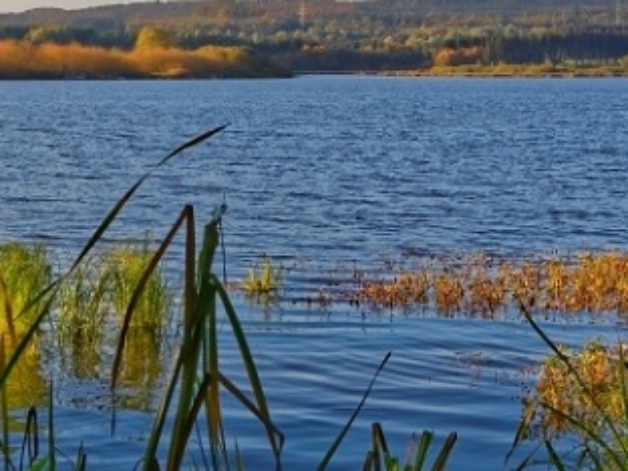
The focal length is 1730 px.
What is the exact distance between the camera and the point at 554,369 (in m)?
8.91

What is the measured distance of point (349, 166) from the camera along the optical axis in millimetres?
33658

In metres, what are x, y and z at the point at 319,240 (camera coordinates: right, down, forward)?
(0.06, 0.05, 19.77)

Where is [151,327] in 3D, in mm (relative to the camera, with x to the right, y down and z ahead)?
(-1019, 574, 11006)

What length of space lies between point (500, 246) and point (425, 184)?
10.0 m

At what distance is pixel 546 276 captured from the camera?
48.8 feet

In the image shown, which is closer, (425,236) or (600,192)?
(425,236)

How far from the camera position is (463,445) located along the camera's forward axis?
851 cm

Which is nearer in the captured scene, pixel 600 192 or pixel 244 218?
pixel 244 218

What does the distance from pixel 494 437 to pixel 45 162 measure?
26.4 metres

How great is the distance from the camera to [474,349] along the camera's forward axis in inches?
446

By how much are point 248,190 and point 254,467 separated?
19289mm

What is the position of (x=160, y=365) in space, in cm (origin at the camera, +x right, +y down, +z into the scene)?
(-93, 79, 1062)

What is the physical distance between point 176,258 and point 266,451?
23.6ft

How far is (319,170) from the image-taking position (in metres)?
32.3

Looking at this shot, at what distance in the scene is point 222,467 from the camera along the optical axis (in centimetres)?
253

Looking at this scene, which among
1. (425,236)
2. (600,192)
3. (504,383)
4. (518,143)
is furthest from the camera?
(518,143)

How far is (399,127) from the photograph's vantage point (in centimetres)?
5247

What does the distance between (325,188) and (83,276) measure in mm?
16638

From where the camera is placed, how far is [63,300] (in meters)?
11.4

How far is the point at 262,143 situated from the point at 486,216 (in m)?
19.2

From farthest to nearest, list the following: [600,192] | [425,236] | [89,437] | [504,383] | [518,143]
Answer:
[518,143] → [600,192] → [425,236] → [504,383] → [89,437]
